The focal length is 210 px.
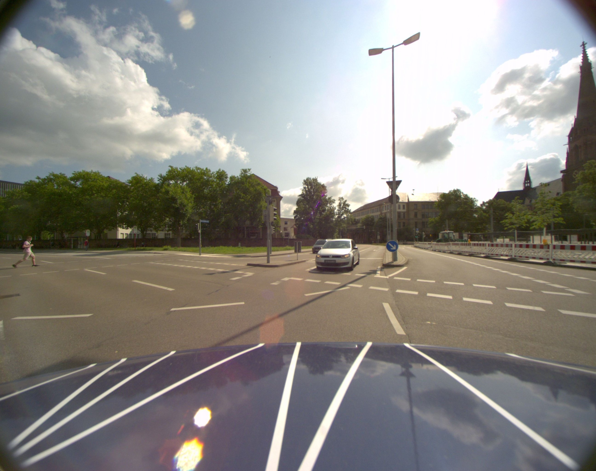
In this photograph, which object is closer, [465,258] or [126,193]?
[465,258]

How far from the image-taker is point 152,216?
44.0 metres

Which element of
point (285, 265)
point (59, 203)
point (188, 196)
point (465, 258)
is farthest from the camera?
point (59, 203)

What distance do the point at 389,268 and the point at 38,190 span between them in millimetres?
74541

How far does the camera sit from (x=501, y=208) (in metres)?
72.3

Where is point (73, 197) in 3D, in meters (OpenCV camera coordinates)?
(-47.75, -8.44, 44.17)

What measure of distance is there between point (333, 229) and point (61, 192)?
208 feet

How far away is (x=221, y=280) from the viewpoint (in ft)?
26.6

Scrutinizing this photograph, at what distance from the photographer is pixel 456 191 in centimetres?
7706

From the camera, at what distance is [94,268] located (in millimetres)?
12598

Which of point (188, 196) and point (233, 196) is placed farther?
point (233, 196)

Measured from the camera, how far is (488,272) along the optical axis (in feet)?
29.9

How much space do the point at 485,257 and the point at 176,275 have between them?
67.7 ft

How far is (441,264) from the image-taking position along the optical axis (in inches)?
478

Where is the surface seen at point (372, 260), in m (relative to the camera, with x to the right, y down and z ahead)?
(5.02, 1.58, 14.36)

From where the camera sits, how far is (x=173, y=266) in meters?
12.7

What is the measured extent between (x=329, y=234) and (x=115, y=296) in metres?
56.8

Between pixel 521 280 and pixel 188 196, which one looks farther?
pixel 188 196

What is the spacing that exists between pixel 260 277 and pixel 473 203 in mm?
89191

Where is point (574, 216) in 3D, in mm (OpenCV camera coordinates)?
(94796, -7168, 72174)

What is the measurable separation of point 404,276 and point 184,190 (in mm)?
33355

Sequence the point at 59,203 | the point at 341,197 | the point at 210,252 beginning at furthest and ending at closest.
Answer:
the point at 341,197 > the point at 59,203 > the point at 210,252

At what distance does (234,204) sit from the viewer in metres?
47.0
